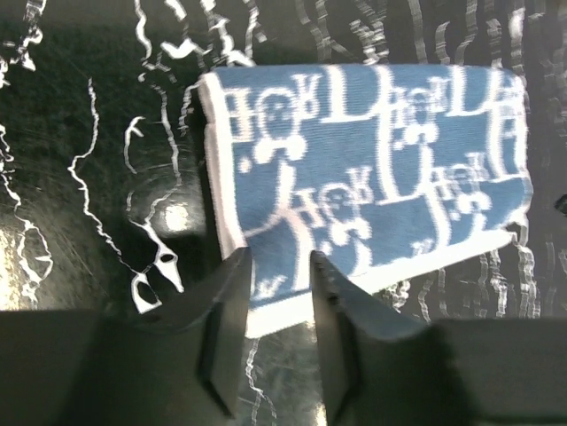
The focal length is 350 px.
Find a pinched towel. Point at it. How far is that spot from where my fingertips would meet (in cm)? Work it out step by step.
Where the fingertips would meet: pixel (280, 261), depth ≈ 14.9 cm
Pinched towel: pixel (388, 169), depth ≈ 22.1 cm
Forward = object depth − fingertip depth = 22.1 − 14.9 = 7.2 cm
Right of the fingertips ≈ 6.8 cm
Down from the fingertips ≈ -4.9 cm
Total distance = √(forward² + right² + down²) = √(7.2² + 6.8² + (-4.9)²) = 11.0 cm
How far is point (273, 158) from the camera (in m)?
0.182
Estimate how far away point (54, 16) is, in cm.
15.0
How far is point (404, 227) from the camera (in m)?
0.221
